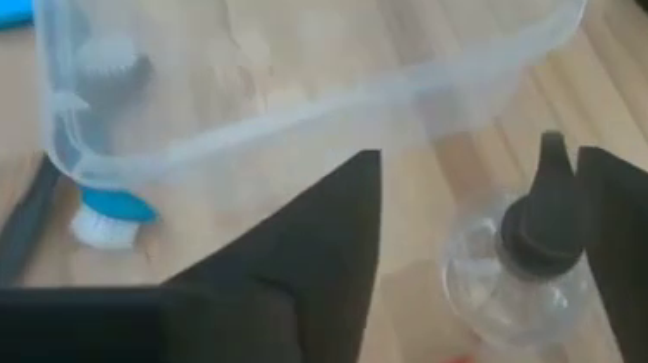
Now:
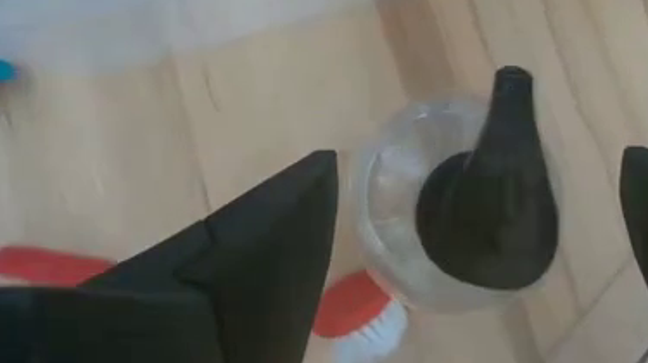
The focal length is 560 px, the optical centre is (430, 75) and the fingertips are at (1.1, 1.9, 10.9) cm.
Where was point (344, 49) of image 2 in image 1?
[409, 180]
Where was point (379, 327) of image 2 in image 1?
out of view
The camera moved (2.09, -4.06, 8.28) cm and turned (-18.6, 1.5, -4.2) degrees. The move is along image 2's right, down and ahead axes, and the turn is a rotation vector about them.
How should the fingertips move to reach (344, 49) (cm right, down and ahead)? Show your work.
In image 1: (409, 180)
Lens distortion: small
Corrected for the turn = (409, 180) rotated by (18.6, -1.5, 4.2) degrees = (393, -6)
Disparity in y = -6 - 49 = -55 px
Pixels from centre = -6 - 75 = -81 px
Depth = (focal length * move down - pixels from centre * move ahead) / disparity = (560 * (-4.06) - (-81) * 8.28) / (-55) = (-2273.6 - (-670.68)) / (-55) = -1602.92 / (-55) = 29.1 cm
Right of the camera = (x - centre x) * depth / focal length = (344 - 430) * 29.1 / 560 = -4.5 cm
Down from the camera = (y - centre y) * depth / focal length = (49 - 75) * 29.1 / 560 = -1.4 cm
From the fingertips = (right, down, depth) - fingertips = (-4.5, -1.4, 29.1) - (1.1, 1.9, 10.9) = (-5.6, -3.3, 18.2) cm
Would closing now pinch that exact spot? no
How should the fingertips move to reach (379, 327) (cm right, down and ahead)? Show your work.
In image 1: out of view, so can't triangulate
Depth: about 25.4 cm
Right of the camera = (x - centre x) * depth / focal length = (379 - 430) * 25.4 / 560 = -2.3 cm
Down from the camera = (y - centre y) * depth / focal length = (327 - 75) * 25.4 / 560 = 11.4 cm
From the fingertips = (right, down, depth) - fingertips = (-2.3, 11.4, 25.4) - (1.1, 1.9, 10.9) = (-3.4, 9.5, 14.5) cm
Would closing now pinch that exact spot? no
